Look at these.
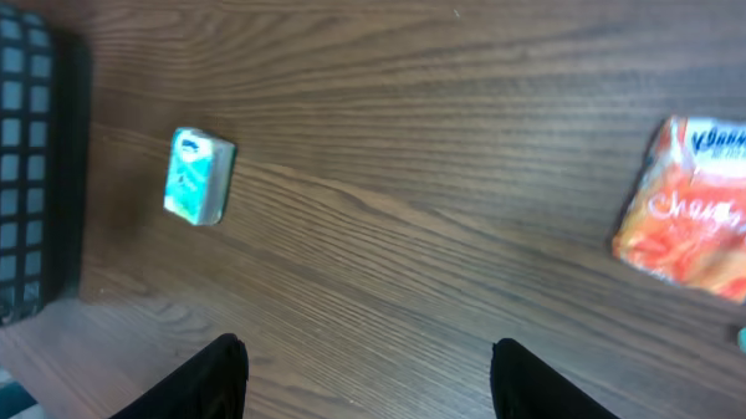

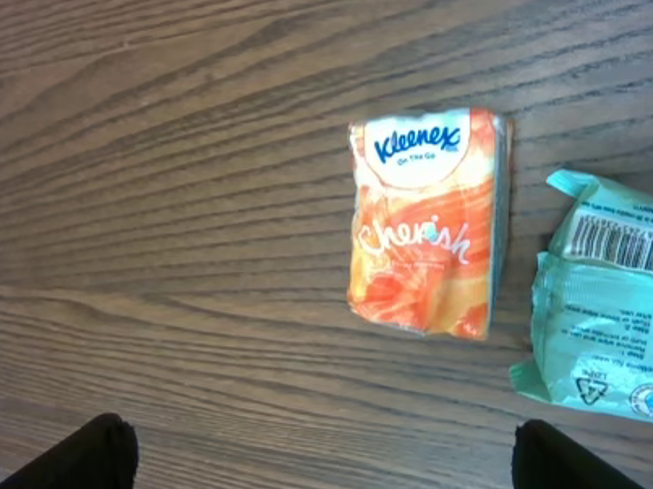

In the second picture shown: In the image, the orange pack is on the right.
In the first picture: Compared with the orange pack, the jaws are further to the left in the image.
